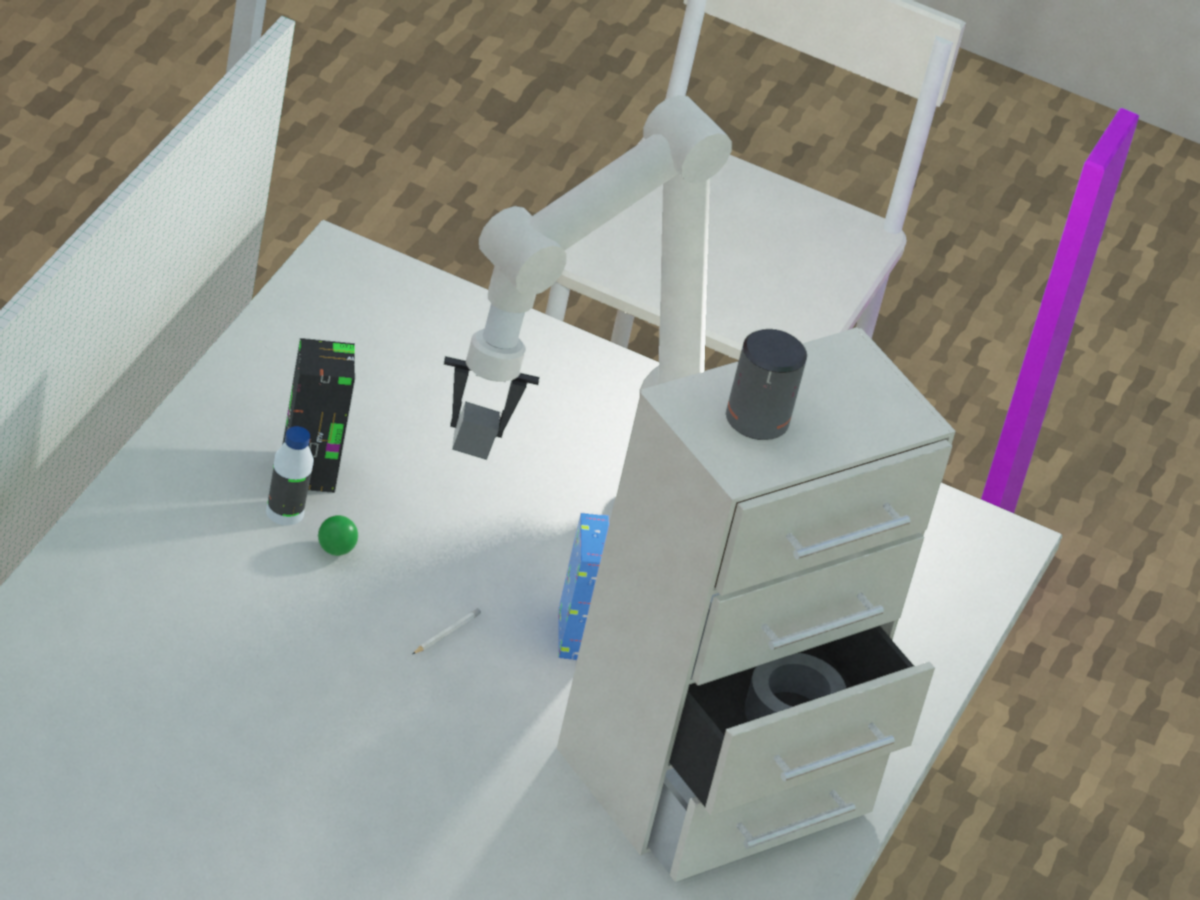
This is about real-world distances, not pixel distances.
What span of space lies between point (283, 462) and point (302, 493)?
5.6cm

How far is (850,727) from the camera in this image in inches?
204.77

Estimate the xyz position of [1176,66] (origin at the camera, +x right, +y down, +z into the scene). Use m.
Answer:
(1.009, -0.672, 7.754)

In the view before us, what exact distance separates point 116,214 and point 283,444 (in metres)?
0.36

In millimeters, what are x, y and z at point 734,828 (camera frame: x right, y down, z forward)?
(160, 450, 5264)

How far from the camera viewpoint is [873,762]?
5.34 m

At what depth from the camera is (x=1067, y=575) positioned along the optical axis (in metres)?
6.90

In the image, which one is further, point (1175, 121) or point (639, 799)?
point (1175, 121)

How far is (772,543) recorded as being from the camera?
5004 mm

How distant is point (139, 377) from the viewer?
5.93 m

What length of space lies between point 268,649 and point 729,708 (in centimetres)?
58.9

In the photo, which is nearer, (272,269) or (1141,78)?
(272,269)

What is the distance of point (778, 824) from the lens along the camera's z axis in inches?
209.19

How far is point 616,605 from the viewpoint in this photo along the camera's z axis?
5.20 meters

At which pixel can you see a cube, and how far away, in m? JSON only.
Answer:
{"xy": [476, 430], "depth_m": 5.390}

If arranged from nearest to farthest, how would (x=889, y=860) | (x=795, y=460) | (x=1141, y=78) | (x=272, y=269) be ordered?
(x=795, y=460), (x=889, y=860), (x=272, y=269), (x=1141, y=78)

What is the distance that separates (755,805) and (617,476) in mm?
694

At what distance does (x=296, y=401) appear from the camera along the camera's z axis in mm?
5583

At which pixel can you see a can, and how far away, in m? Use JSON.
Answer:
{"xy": [766, 384], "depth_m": 4.950}
